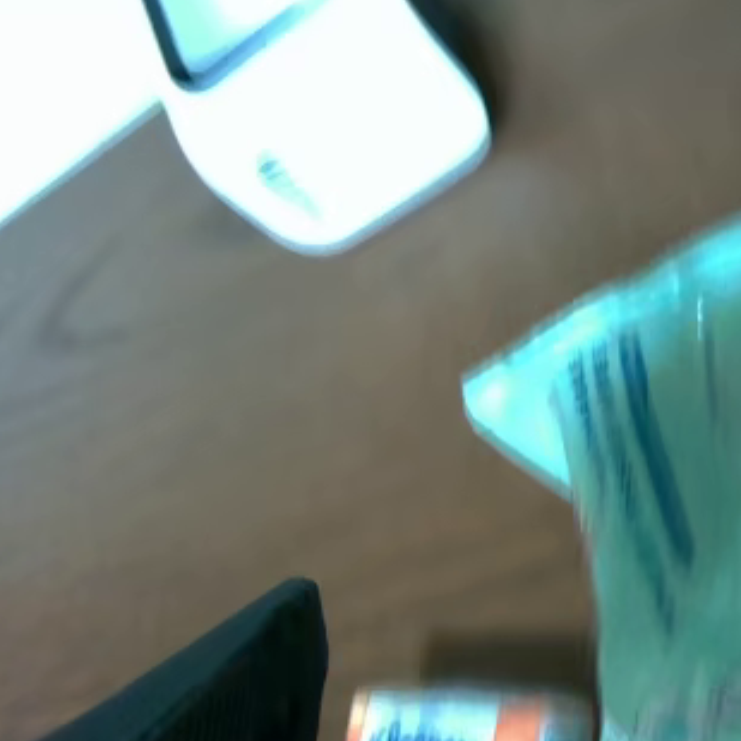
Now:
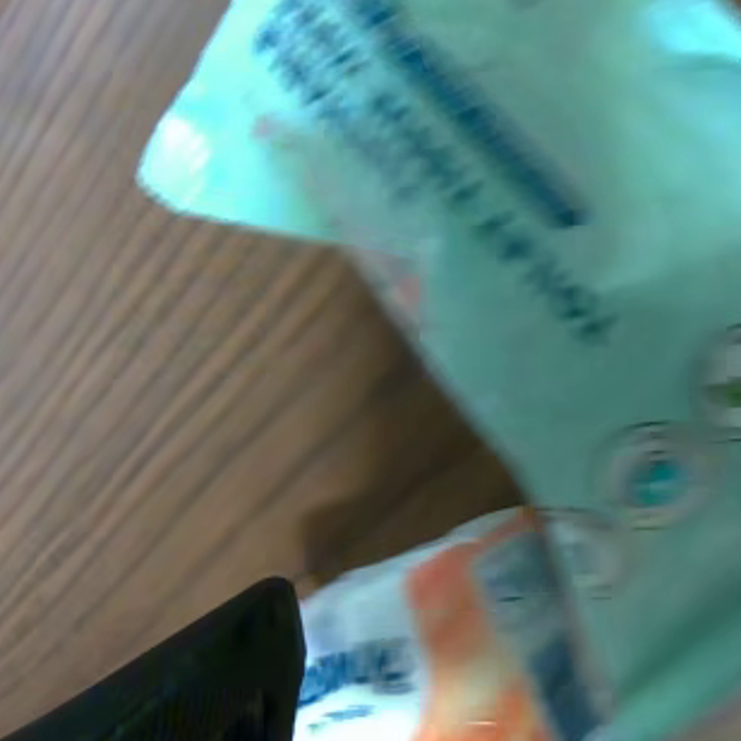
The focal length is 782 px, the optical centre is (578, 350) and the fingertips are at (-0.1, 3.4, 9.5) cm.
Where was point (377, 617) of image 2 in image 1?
[469, 727]
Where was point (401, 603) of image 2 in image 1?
[489, 726]
